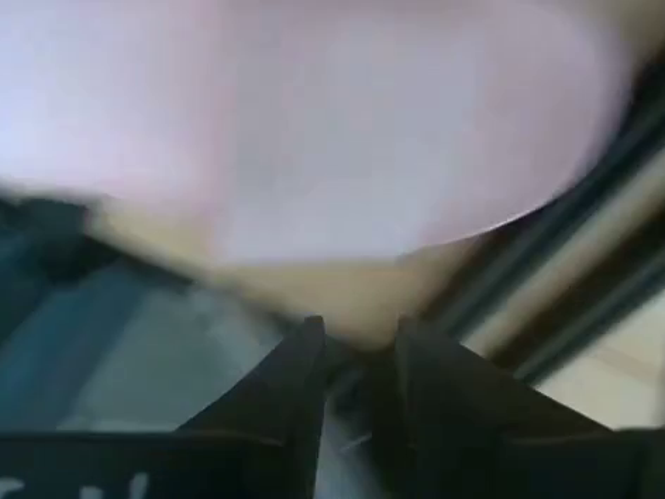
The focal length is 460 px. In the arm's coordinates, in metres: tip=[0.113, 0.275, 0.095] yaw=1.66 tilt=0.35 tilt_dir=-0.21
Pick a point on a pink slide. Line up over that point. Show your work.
Pink slide: at (388, 141)
Spot straight below the gripper: (373, 188)
Gap right in the picture ≈ 0.004 m
Gap up in the picture ≈ 0.017 m
Picture right, in the arm's axes = (cos(yaw), sin(yaw)) = (cos(1.66), sin(1.66)) = (-0.089, 0.996)
Picture up, in the arm's axes = (-sin(yaw), cos(yaw)) = (-0.996, -0.089)
Move = gap right × picture right + gap up × picture up = 0.004 × (-0.089, 0.996) + 0.017 × (-0.996, -0.089) = (-0.017, 0.002) m
Goal = tip + move = (0.113, 0.275) + (-0.017, 0.002) = (0.096, 0.277) m
Length of the move = √((-0.017)² + 0.002²) = 0.017 m
Lined up before moving (within 0.02 m)? 0.017 < 0.02, so yes
